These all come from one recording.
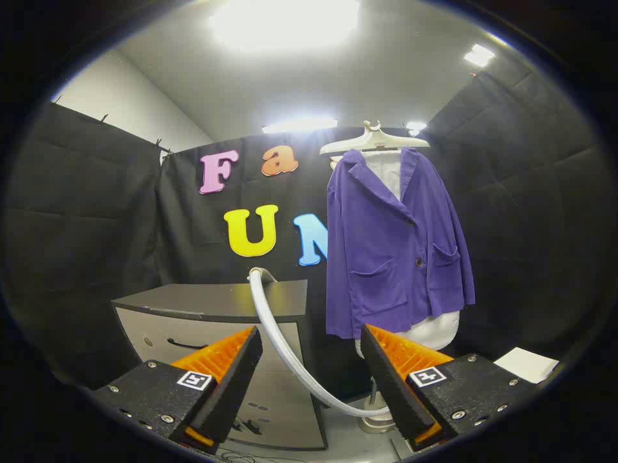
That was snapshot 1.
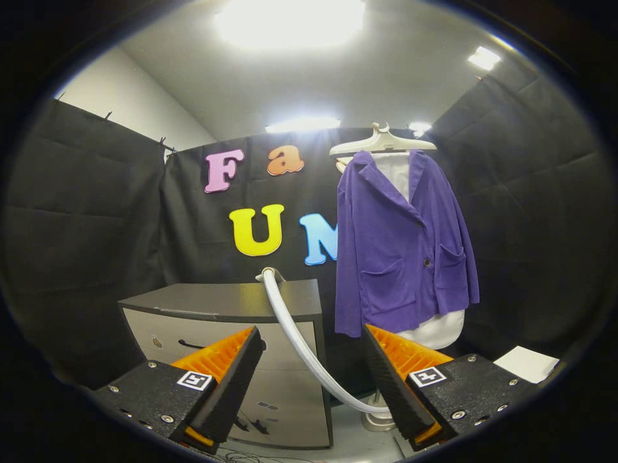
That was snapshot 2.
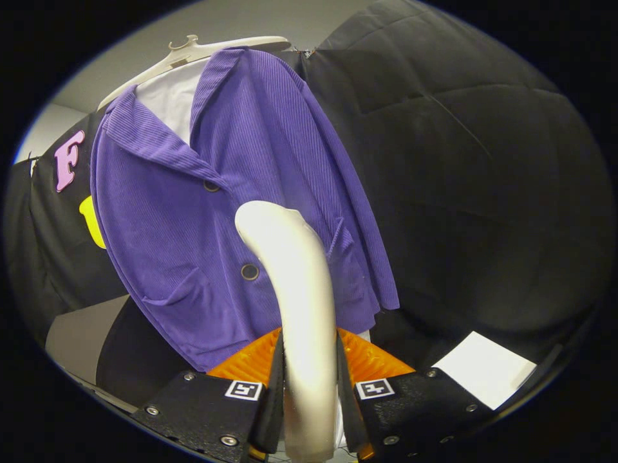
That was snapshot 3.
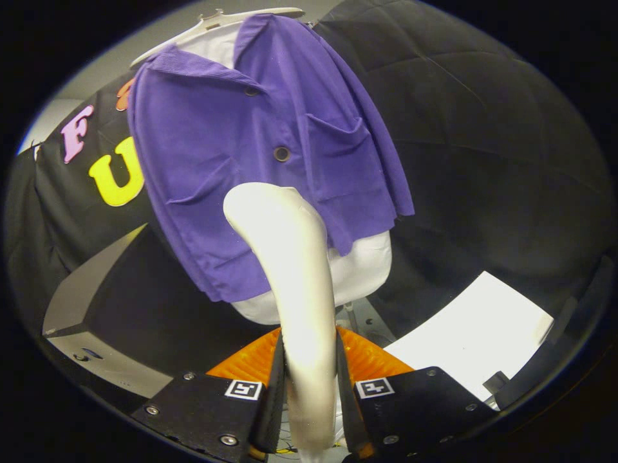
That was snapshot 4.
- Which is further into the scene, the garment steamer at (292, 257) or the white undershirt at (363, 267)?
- the white undershirt
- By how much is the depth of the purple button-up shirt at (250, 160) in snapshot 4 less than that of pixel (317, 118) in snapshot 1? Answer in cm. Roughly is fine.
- 245 cm
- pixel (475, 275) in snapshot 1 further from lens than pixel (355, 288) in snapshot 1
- yes
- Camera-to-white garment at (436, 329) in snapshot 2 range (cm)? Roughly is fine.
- 46 cm
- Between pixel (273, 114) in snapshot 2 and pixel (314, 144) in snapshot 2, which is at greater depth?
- pixel (273, 114) in snapshot 2
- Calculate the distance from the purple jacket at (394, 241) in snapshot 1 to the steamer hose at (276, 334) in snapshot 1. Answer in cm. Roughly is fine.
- 41 cm
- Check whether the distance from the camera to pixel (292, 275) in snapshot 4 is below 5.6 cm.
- no
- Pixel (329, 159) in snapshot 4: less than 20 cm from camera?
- no
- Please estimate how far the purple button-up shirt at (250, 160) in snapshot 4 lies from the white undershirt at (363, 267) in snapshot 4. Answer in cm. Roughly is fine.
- 27 cm
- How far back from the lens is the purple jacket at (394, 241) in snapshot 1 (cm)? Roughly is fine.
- 54 cm
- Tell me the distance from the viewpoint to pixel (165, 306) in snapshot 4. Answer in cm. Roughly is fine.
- 30 cm
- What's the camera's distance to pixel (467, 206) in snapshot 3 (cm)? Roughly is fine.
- 46 cm
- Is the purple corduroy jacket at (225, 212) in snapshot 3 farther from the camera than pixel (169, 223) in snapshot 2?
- no
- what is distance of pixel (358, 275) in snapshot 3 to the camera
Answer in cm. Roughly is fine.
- 29 cm
